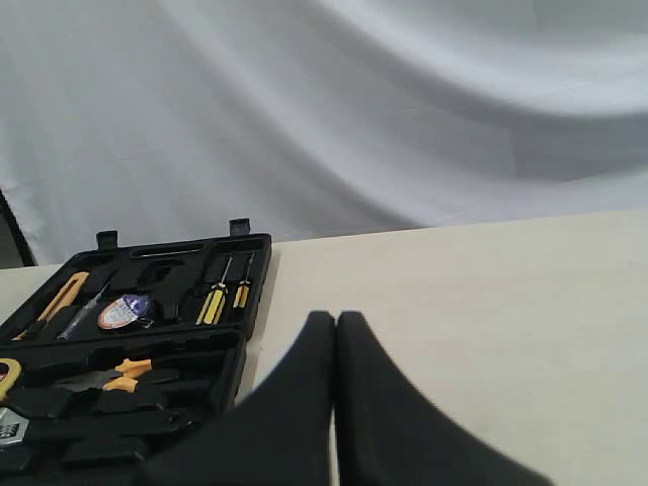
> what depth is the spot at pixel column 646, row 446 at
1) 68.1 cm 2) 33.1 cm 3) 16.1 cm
2
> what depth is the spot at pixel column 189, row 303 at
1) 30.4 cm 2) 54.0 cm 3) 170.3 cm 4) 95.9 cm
2
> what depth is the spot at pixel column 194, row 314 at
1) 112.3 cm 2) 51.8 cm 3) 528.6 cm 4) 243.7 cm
2
